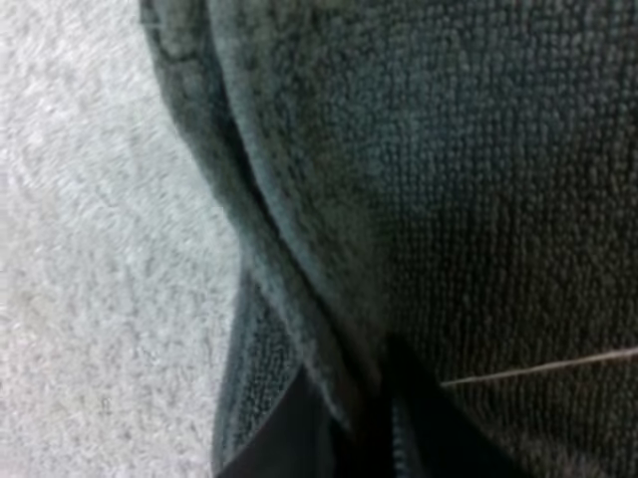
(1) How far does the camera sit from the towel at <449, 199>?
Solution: 12.2 cm
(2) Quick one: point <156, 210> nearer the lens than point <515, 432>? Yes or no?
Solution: no
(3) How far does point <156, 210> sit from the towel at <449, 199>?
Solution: 7.6 cm
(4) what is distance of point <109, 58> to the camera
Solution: 14.8 cm
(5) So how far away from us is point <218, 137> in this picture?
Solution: 13.4 cm
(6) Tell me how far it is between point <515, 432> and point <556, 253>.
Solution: 4.0 cm
